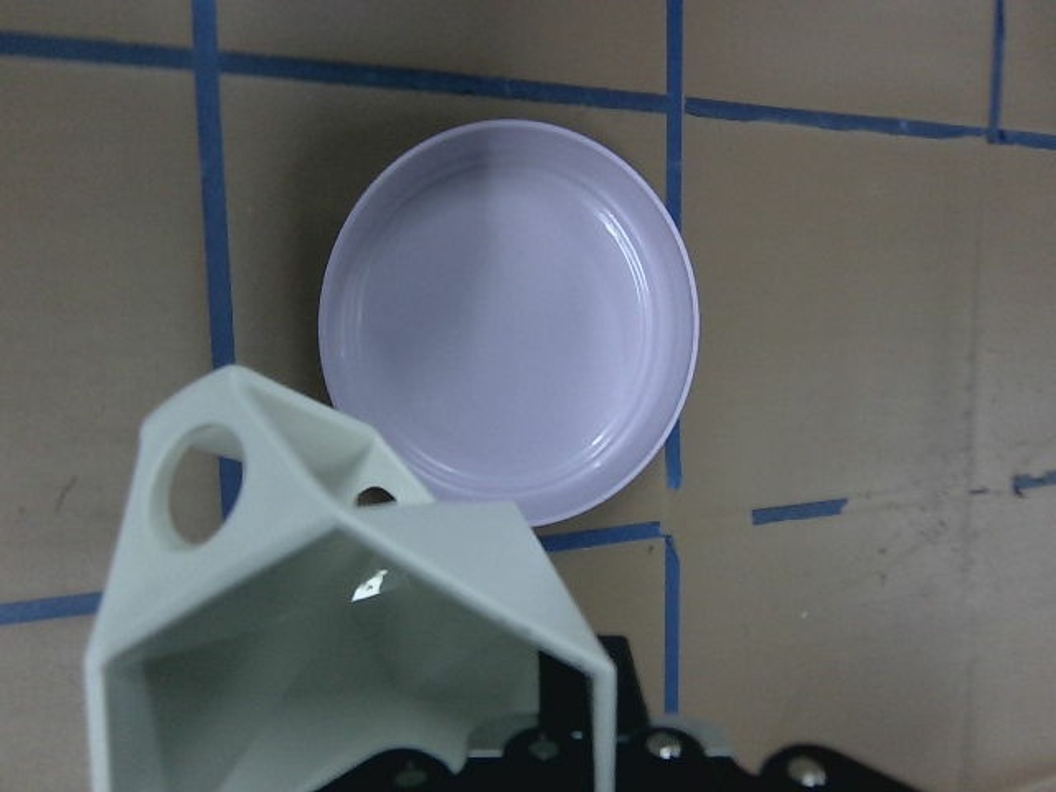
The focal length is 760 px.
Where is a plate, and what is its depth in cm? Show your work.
Position in the image: (512, 314)
Edges: (369, 186), (661, 444)
Apparent size = √((661 − 369)² + (444 − 186)²) = 390 px
Real size ≈ 19.8 cm
Depth = focal length × real size / apparent size = 760 × 19.8 / 390 = 38.6 cm
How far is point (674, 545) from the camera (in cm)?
45.3
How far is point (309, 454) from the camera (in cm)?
22.5
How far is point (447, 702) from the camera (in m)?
0.186
